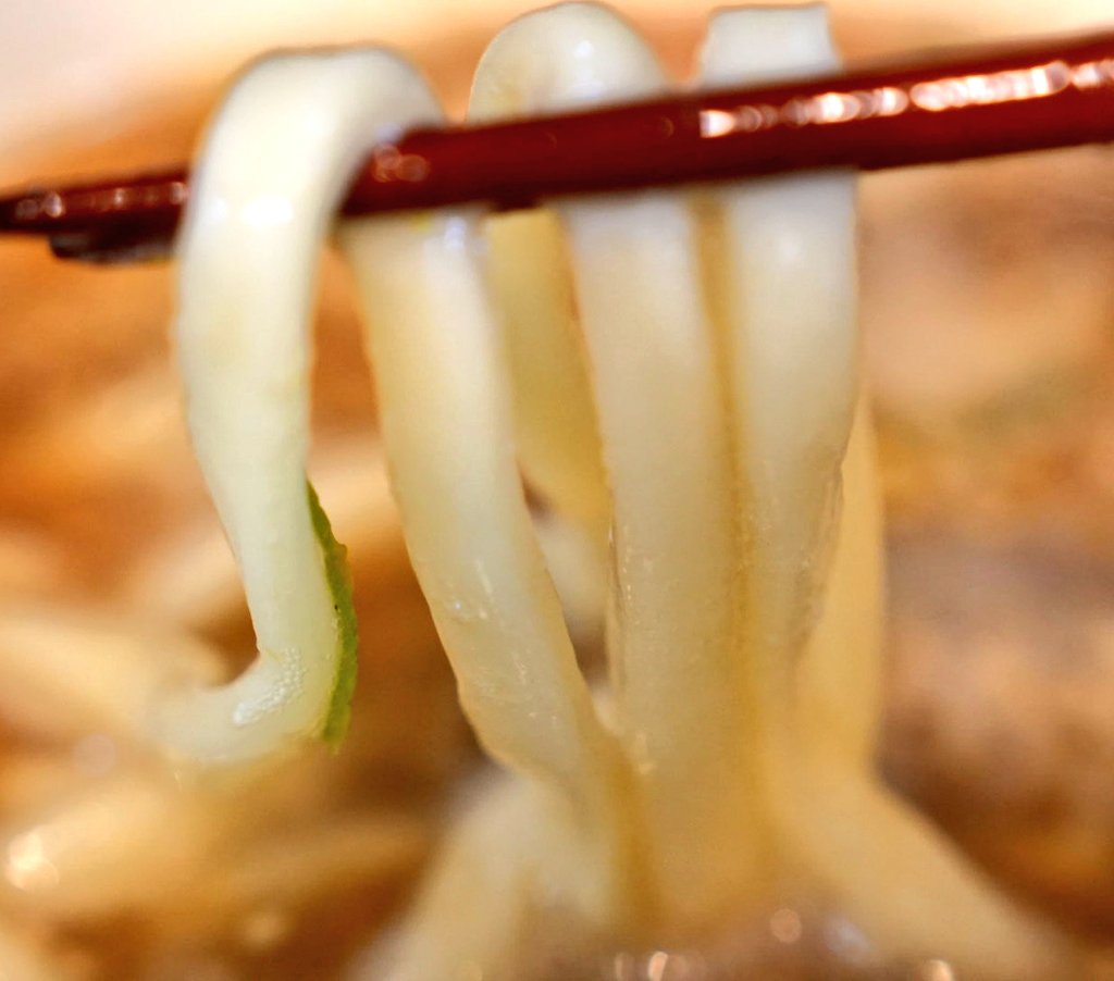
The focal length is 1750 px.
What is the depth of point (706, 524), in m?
0.09
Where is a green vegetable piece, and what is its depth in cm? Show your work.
Position in the image: (343, 625)
Edge pixels: (308, 481), (338, 746)
Apparent span = √((338 − 308)² + (746 − 481)²) = 267 px
Physical span ≈ 1.3 cm
Depth = focal length × physical span ÷ apparent span = 1750 × 1.3 ÷ 267 = 8.5 cm
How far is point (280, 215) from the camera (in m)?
0.07
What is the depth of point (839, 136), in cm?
7.3
